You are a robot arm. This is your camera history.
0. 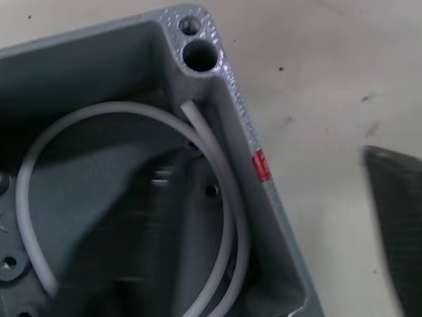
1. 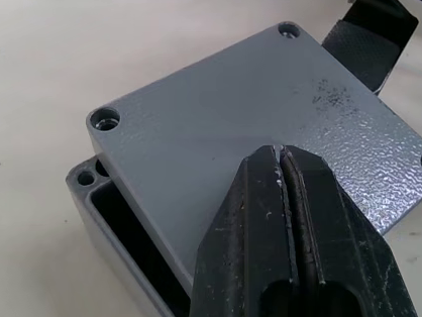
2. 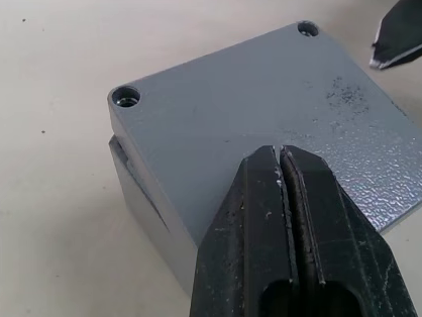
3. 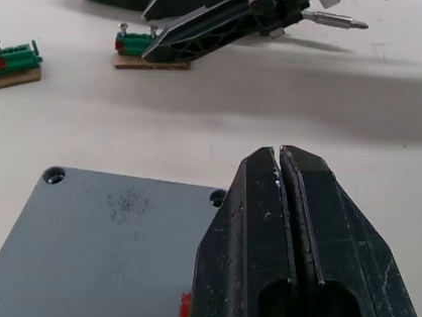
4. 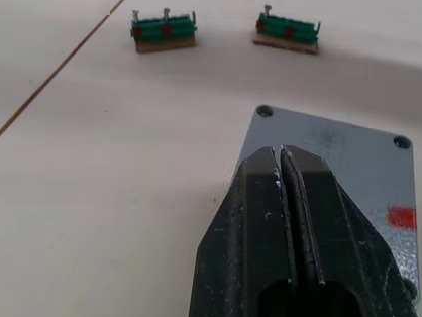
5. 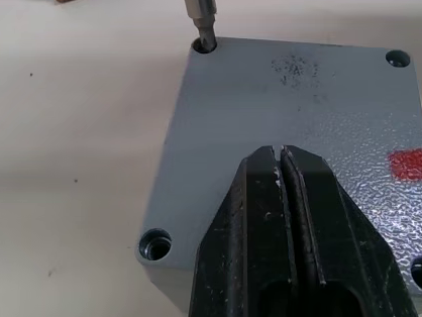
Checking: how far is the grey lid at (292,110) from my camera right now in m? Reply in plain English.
In camera coordinates, the grey lid at (292,110) has a depth of 0.114 m.
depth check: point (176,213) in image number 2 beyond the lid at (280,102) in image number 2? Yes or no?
no
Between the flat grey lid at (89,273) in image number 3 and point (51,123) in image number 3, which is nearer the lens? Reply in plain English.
Checking point (51,123) in image number 3 against the flat grey lid at (89,273) in image number 3, the one with less depth is the flat grey lid at (89,273) in image number 3.
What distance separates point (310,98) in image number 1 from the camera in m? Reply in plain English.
Point (310,98) in image number 1 has a depth from the camera of 0.120 m.
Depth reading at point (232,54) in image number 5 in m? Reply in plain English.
The camera is separated from point (232,54) in image number 5 by 0.126 m.
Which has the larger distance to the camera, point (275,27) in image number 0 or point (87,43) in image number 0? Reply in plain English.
Of point (275,27) in image number 0 and point (87,43) in image number 0, the camera is farther from point (275,27) in image number 0.
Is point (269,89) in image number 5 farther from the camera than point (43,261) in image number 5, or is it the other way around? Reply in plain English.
Comparing point (269,89) in image number 5 with point (43,261) in image number 5, the object at greater depth is point (43,261) in image number 5.
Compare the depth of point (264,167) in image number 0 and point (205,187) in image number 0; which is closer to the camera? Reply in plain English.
Of point (264,167) in image number 0 and point (205,187) in image number 0, the shallower in depth is point (264,167) in image number 0.
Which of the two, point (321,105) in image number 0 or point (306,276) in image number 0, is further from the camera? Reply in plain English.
Given point (321,105) in image number 0 and point (306,276) in image number 0, the farther one from the lens is point (321,105) in image number 0.
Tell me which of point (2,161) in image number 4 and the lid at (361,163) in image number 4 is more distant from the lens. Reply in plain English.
Between point (2,161) in image number 4 and the lid at (361,163) in image number 4, the one lying at greater depth is point (2,161) in image number 4.
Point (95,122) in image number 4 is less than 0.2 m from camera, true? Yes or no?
no
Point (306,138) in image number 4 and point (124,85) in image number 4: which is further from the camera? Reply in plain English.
Between point (306,138) in image number 4 and point (124,85) in image number 4, the greater distance from the camera belongs to point (124,85) in image number 4.
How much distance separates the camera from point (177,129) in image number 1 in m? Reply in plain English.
The distance from the camera to point (177,129) in image number 1 is 0.110 m.
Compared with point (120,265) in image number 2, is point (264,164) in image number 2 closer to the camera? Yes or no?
yes
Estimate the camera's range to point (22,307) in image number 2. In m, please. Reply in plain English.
Point (22,307) in image number 2 is at a depth of 0.133 m.
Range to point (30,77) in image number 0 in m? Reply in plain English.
The depth of point (30,77) in image number 0 is 0.088 m.
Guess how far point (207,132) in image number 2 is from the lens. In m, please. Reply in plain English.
The picture puts point (207,132) in image number 2 at a depth of 0.108 m.
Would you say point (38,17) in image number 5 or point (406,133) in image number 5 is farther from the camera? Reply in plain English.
Of point (38,17) in image number 5 and point (406,133) in image number 5, the one sitting further away is point (38,17) in image number 5.
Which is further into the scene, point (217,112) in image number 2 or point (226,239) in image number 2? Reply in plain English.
Of point (217,112) in image number 2 and point (226,239) in image number 2, the more distant from the viewpoint is point (217,112) in image number 2.
